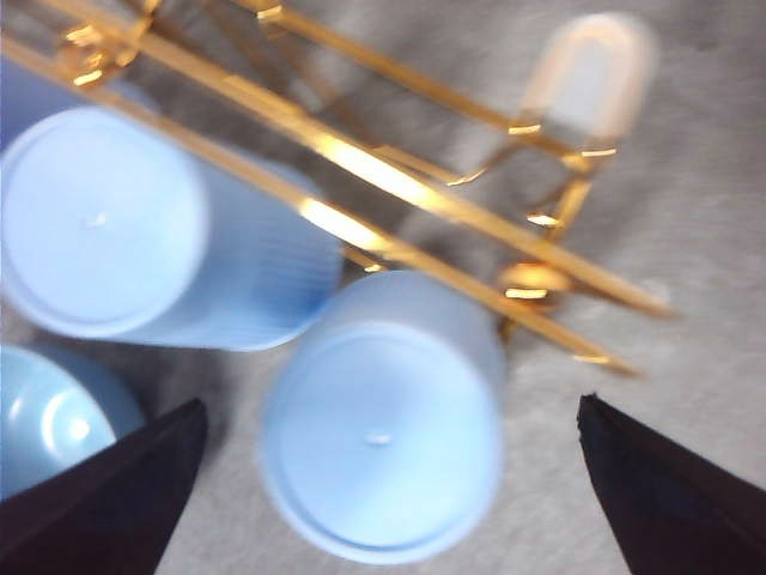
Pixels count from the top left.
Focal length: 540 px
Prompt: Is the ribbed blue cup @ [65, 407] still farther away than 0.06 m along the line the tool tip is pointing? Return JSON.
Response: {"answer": true}

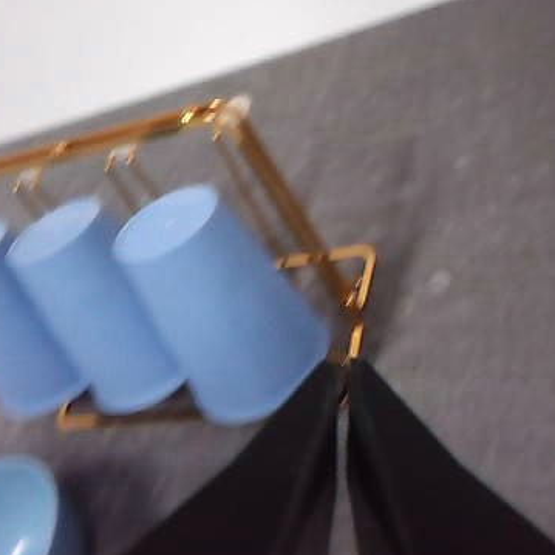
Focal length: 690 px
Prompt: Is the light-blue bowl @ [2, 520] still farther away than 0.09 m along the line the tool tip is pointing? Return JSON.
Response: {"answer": true}

